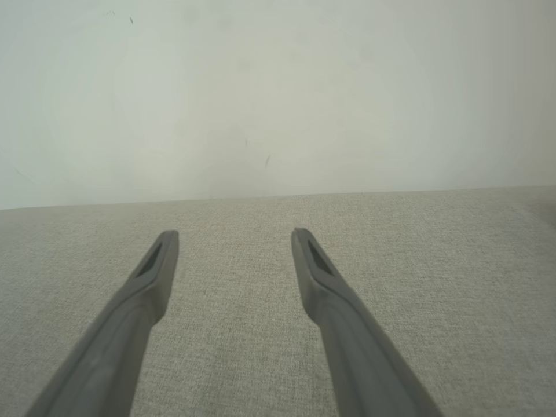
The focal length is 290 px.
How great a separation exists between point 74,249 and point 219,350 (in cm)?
21.5

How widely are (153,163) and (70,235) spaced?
25.9 centimetres

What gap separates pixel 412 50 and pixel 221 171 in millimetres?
339

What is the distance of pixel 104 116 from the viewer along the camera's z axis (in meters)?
0.501

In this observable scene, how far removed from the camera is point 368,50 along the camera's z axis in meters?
0.420

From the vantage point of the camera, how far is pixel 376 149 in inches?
18.75

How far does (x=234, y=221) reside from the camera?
300mm

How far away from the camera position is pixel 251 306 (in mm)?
186

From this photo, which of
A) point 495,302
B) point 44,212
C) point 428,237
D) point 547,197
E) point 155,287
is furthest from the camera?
point 44,212

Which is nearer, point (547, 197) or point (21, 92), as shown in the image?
point (547, 197)

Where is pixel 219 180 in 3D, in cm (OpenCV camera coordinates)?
(-11.1, -5.4, 53.0)

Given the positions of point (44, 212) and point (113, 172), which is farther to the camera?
point (113, 172)

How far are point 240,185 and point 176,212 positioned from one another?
8.14 inches

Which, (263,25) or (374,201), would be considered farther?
(263,25)

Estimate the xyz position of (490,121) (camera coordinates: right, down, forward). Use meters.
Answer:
(0.305, -0.124, 0.441)

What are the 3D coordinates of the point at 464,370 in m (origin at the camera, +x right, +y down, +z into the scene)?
(0.094, 0.082, 0.142)

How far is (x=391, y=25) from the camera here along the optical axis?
0.404m

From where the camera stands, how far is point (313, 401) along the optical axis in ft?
0.431

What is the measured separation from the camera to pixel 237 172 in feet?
1.704

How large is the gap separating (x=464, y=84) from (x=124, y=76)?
0.523 metres

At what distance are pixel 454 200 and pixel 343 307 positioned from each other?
0.292m

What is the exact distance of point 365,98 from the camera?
0.446 meters

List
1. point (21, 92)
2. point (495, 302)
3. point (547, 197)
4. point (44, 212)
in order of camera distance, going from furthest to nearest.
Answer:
1. point (21, 92)
2. point (44, 212)
3. point (547, 197)
4. point (495, 302)
